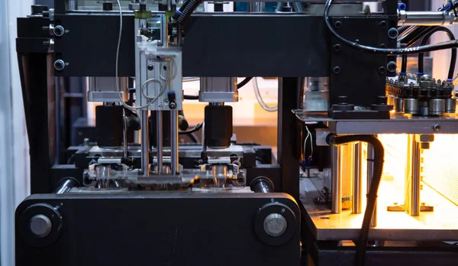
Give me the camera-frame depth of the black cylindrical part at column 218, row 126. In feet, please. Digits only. 7.7
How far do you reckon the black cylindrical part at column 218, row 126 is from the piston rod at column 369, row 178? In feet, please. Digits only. 1.4
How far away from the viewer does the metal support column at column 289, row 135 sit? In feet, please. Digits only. 8.2
